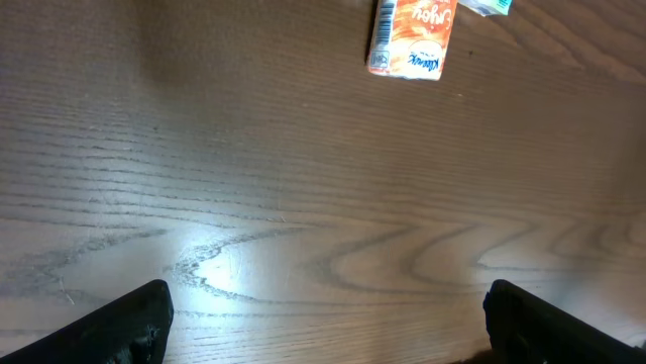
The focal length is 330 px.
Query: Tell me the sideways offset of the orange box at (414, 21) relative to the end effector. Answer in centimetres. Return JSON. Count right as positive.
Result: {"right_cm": 6.1}
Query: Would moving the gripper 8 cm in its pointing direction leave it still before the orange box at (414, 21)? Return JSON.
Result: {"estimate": true}
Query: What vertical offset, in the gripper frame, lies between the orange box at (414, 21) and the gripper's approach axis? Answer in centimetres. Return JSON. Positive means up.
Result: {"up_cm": 7.3}
